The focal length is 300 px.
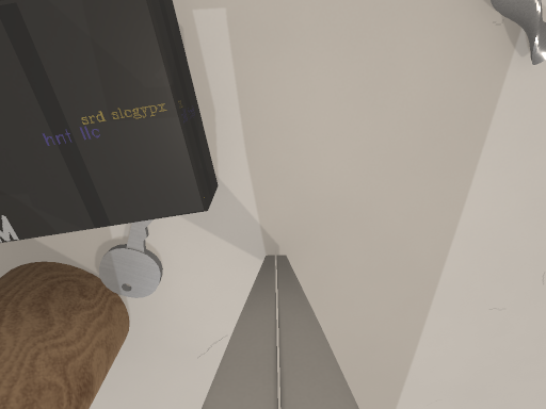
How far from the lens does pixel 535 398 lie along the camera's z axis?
0.536ft

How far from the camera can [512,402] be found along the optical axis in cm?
16.4

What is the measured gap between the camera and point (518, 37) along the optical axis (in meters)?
0.092

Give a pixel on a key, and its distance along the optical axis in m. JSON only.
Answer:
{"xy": [131, 265], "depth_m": 0.117}

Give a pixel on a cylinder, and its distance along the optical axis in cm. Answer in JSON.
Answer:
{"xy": [57, 336], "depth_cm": 9.5}

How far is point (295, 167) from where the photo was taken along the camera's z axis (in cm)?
10.6

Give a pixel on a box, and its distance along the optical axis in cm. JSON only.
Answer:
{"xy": [96, 117], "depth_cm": 7.6}

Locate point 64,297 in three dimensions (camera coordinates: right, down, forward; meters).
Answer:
(-0.075, 0.033, 0.106)

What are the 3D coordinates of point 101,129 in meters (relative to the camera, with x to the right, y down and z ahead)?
(-0.044, -0.019, 0.077)

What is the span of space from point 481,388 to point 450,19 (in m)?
0.178

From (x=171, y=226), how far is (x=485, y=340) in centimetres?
15.7

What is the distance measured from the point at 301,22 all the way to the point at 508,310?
0.152 metres

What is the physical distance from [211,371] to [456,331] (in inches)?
4.74

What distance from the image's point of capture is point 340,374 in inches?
2.43

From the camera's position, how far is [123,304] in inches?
4.97

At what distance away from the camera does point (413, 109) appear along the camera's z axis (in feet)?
0.326

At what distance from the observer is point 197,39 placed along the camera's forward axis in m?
0.090
